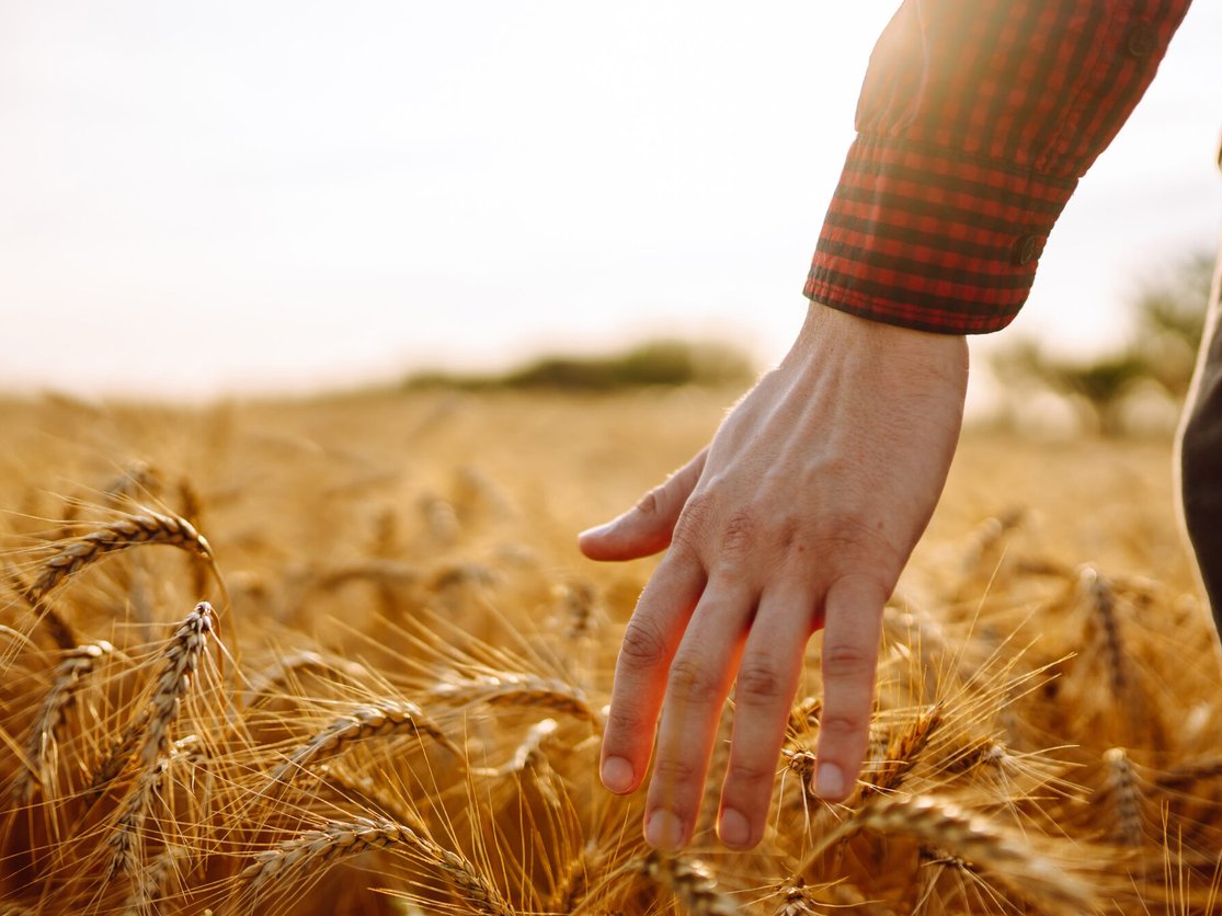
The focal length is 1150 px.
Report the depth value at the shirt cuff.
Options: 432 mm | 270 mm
432 mm
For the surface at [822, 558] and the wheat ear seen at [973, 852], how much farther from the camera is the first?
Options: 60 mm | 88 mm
60 mm
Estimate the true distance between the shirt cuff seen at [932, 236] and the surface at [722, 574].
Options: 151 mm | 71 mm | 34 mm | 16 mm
151 mm
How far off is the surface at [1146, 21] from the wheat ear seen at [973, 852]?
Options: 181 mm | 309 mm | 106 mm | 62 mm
309 mm
